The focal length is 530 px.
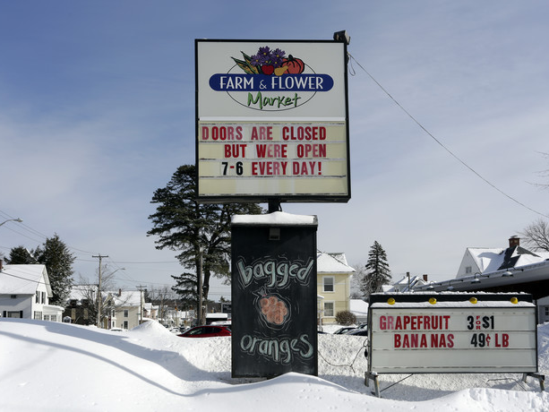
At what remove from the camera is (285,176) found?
42.3 ft

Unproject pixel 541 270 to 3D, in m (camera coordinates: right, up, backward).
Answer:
(12.03, -2.93, -23.66)

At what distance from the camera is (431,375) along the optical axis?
12862 millimetres

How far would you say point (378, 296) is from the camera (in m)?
11.8

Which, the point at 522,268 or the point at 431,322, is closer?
the point at 431,322

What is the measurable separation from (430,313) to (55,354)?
8053mm

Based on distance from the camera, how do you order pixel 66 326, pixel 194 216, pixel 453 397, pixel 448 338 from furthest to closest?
pixel 194 216 > pixel 66 326 > pixel 448 338 > pixel 453 397

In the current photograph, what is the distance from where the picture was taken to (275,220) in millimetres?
12367

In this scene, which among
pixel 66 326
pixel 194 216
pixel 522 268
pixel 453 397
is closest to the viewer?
pixel 453 397

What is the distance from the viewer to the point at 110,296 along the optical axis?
3142 inches

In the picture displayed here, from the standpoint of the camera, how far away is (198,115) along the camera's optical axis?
513 inches

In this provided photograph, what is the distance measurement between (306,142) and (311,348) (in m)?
4.94

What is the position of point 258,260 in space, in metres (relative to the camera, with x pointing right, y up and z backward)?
(-0.38, -1.27, -12.39)

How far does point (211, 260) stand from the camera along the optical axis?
42790 mm

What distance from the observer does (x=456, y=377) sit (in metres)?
12.8

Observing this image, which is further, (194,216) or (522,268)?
(194,216)

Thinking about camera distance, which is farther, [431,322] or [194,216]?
[194,216]

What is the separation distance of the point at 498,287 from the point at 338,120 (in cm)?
2319

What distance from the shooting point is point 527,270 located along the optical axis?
23991mm

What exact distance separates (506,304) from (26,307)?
5850cm

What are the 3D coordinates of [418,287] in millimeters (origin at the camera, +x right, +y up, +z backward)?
(10373, -5894, -37828)

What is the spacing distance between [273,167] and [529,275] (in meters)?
17.8

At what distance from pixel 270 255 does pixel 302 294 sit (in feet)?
3.85
